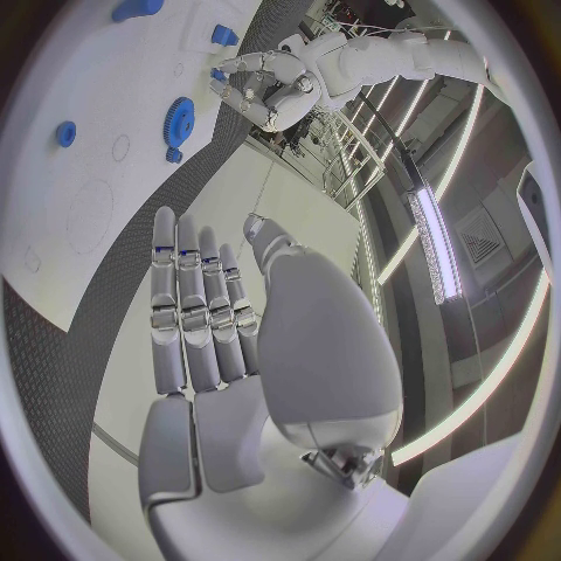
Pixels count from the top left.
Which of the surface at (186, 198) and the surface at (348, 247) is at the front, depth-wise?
the surface at (186, 198)
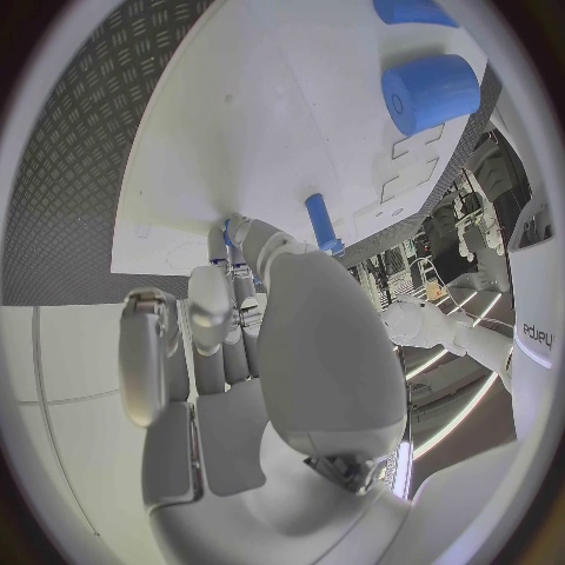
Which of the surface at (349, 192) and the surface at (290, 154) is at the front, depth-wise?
the surface at (290, 154)
